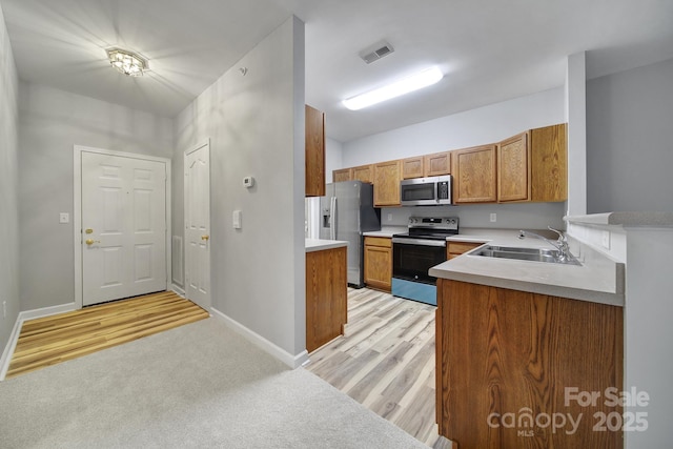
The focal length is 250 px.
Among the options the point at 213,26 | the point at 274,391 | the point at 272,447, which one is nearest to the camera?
the point at 272,447

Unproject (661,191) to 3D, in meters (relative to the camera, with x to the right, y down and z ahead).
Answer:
(3.24, -0.32, 2.47)

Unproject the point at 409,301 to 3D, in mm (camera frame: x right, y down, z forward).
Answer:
(1030, 1082, 3498)

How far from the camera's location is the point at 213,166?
2.89 meters

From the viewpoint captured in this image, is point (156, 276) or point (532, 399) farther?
point (156, 276)

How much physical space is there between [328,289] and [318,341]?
462 mm

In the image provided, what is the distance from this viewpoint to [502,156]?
3117 mm

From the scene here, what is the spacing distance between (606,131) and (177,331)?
16.4ft

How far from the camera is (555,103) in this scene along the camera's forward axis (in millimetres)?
3061

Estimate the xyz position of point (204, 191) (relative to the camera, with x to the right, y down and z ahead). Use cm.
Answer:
(-164, -40, 308)

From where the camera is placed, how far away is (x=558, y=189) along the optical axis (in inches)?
104

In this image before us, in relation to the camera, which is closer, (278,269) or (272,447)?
(272,447)

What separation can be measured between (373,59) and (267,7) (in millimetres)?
1078

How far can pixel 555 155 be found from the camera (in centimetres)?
263

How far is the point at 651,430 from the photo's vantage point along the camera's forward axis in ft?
2.65

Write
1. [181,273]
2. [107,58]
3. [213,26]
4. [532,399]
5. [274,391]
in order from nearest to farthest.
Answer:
1. [532,399]
2. [274,391]
3. [213,26]
4. [107,58]
5. [181,273]

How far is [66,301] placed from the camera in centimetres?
307

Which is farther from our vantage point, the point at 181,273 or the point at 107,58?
the point at 181,273

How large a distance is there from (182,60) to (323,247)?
235 cm

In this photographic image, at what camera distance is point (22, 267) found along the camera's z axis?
2.81 meters

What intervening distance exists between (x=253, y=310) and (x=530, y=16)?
3.37 meters

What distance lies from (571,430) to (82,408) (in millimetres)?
2550

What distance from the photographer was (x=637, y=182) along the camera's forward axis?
2.57 metres
